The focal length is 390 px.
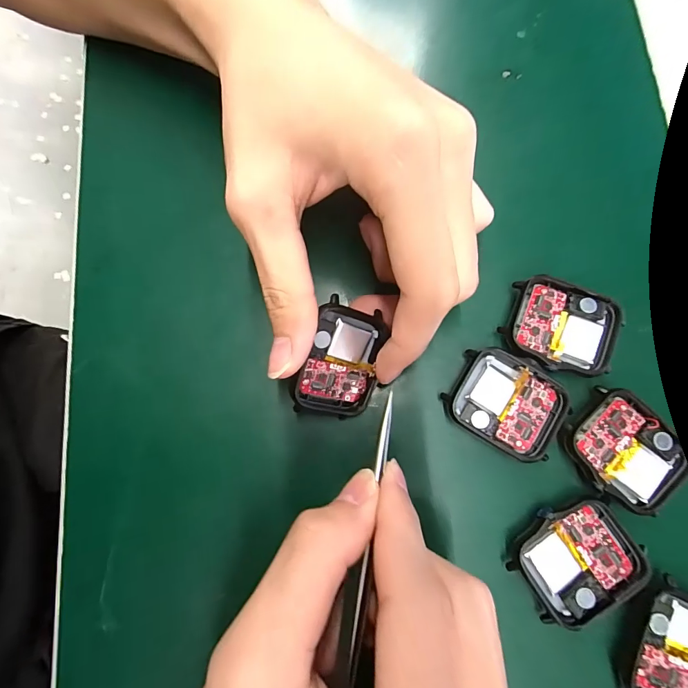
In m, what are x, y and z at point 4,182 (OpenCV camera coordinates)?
(-0.903, -0.429, 1.039)

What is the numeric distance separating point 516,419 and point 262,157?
0.143 m

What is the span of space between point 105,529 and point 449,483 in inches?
5.91

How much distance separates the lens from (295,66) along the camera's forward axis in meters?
0.132

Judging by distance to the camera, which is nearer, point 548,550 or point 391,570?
point 391,570

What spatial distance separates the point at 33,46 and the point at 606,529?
172.5 cm

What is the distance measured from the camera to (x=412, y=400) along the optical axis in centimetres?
17.9

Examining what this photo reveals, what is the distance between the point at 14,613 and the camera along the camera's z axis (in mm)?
271

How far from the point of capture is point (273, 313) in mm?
145

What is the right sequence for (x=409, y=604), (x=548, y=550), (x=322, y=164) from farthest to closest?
(x=548, y=550)
(x=322, y=164)
(x=409, y=604)

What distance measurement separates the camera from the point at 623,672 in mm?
149

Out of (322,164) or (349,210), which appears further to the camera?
(349,210)

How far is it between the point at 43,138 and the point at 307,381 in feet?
4.351

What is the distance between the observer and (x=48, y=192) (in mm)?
1025

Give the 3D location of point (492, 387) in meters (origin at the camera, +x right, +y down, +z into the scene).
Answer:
(0.064, 0.019, 0.168)

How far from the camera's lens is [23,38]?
1.157 meters

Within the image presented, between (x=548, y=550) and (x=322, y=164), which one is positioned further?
(x=548, y=550)

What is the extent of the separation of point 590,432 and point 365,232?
0.127m

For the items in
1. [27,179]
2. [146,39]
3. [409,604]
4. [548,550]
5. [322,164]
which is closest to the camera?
[409,604]

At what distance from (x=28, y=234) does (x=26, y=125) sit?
322 mm

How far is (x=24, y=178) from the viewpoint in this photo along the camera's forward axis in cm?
103.8

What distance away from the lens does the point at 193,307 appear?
0.613ft

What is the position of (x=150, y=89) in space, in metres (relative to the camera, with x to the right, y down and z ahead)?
(-0.101, -0.133, 0.203)
